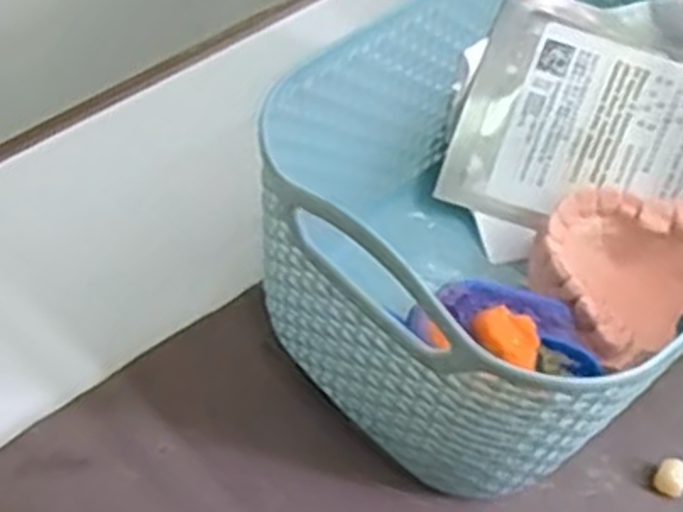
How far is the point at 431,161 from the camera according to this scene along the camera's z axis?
344mm

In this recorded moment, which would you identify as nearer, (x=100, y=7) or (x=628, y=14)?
(x=628, y=14)

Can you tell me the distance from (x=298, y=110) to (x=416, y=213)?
84mm

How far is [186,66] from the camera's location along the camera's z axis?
14.86 inches

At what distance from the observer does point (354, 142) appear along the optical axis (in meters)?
0.30

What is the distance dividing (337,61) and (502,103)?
0.08 metres

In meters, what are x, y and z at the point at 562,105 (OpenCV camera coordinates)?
(0.073, -0.050, 0.329)

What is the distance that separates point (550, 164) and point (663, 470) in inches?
4.26

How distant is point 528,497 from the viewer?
0.924ft

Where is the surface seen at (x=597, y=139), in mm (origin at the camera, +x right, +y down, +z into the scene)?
(86, -39, 330)

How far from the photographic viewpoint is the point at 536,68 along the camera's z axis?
326mm

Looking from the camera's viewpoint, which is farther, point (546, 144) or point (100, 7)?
point (100, 7)

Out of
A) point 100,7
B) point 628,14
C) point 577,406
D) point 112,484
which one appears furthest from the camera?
point 100,7

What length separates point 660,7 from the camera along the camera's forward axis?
323 millimetres

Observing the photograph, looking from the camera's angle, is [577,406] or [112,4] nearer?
[577,406]

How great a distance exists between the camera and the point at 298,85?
258 mm

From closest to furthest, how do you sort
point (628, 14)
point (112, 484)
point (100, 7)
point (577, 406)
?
1. point (577, 406)
2. point (112, 484)
3. point (628, 14)
4. point (100, 7)

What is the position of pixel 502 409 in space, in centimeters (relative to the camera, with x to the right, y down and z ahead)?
(3.7, 3.6, 22.4)

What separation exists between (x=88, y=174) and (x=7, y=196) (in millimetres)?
31

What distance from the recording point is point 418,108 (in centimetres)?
31.9

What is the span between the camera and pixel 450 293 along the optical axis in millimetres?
287

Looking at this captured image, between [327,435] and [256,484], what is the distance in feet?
0.08

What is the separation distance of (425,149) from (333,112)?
66mm
